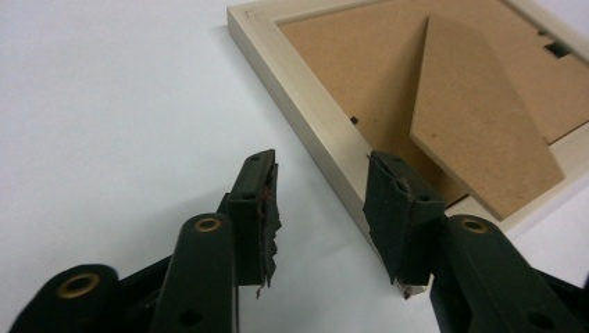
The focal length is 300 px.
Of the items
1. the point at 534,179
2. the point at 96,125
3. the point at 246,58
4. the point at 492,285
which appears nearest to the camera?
the point at 492,285

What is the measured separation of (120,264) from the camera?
0.430 feet

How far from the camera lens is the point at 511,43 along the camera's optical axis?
8.93 inches

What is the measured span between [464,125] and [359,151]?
0.163 ft

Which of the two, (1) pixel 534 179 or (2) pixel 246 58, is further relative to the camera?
(2) pixel 246 58

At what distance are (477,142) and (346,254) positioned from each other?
2.96 inches

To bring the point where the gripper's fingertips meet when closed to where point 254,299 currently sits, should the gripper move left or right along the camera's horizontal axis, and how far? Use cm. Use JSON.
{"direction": "left", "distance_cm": 2.7}

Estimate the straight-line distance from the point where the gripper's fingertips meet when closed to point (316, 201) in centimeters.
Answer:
4.6

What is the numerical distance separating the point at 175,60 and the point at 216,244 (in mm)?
169

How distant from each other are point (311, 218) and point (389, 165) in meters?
0.070

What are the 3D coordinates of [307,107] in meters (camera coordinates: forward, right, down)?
(0.166, 0.007, -0.033)

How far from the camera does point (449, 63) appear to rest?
0.541 ft

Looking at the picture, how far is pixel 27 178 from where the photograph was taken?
14.5cm

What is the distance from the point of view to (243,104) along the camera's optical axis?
184 mm

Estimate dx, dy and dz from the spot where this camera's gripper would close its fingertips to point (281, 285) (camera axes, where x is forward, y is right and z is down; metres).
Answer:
(0.021, -0.016, 0.046)

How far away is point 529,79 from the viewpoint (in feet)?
0.683

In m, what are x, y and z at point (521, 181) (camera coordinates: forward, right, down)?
(0.106, 0.080, 0.005)

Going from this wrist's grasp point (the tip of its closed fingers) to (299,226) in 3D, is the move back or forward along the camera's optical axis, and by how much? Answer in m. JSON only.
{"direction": "forward", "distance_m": 0.036}

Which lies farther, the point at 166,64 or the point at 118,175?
the point at 166,64

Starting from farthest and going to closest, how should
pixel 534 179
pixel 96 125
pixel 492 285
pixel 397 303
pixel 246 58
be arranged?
1. pixel 246 58
2. pixel 96 125
3. pixel 397 303
4. pixel 534 179
5. pixel 492 285

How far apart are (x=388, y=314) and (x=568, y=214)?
0.130 metres

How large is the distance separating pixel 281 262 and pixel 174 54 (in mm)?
152

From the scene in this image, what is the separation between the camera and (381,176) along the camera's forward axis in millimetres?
91

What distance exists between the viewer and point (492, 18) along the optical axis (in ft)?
0.790

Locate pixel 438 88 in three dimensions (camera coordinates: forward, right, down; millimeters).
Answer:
(142, 68, -37)

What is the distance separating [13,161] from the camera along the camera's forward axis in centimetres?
14.9

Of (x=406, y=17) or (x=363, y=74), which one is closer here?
(x=363, y=74)
